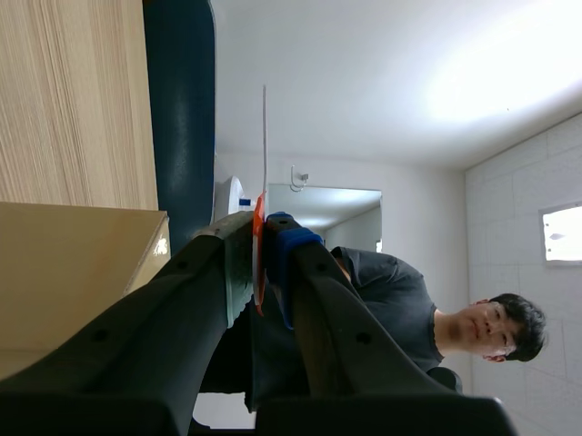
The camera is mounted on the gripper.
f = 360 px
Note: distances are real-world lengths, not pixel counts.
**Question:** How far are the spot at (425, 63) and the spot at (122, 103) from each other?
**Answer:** Roughly 151.3 centimetres in a straight line.

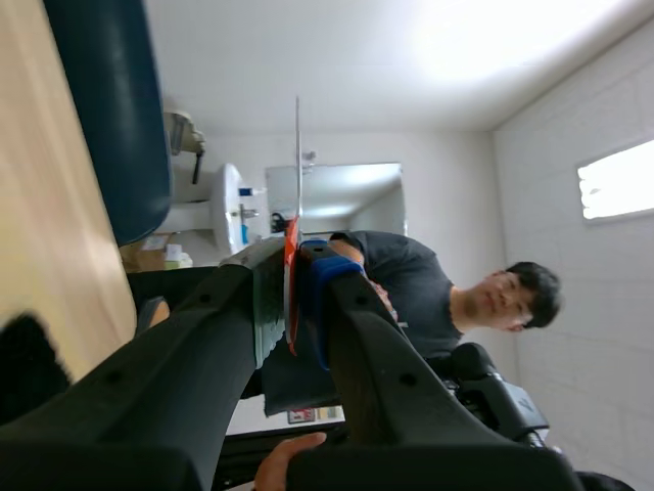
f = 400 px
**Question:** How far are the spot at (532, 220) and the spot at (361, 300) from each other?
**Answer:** Roughly 269.4 centimetres in a straight line.

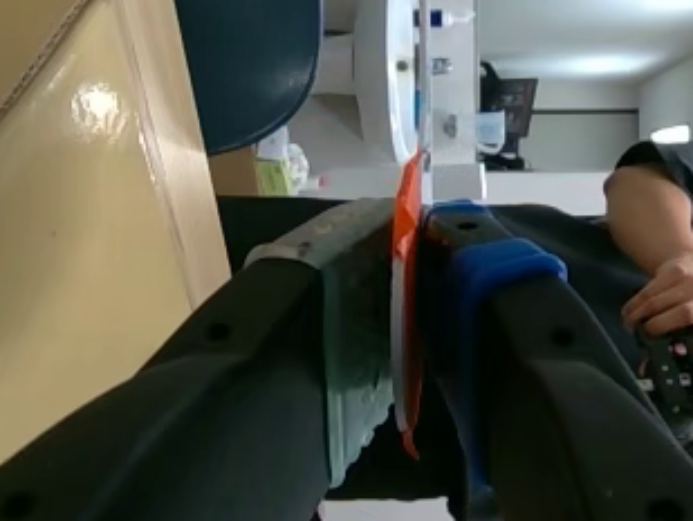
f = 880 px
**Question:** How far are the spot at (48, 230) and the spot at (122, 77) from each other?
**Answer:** Roughly 4.4 centimetres in a straight line.

